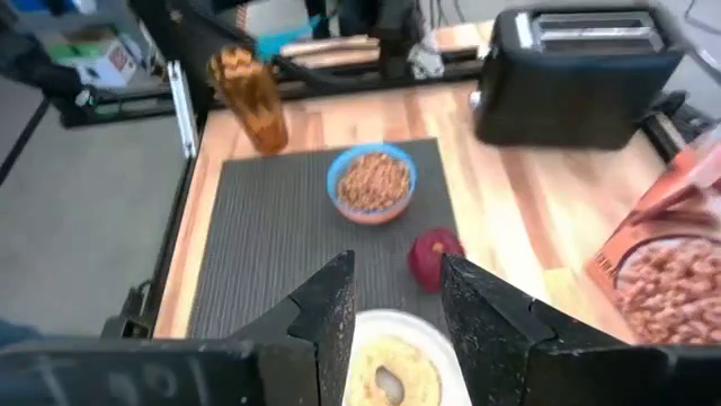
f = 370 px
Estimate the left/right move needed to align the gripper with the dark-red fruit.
My estimate is 2.9 in right.

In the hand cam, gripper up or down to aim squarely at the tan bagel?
Head down to aim at the tan bagel.

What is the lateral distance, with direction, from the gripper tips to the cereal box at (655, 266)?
11.5 in right.

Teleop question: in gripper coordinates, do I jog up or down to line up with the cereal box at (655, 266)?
The gripper should go down.

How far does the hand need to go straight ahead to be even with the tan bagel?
Looks like 9.1 in.

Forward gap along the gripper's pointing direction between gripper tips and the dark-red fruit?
Estimated 11.1 in.

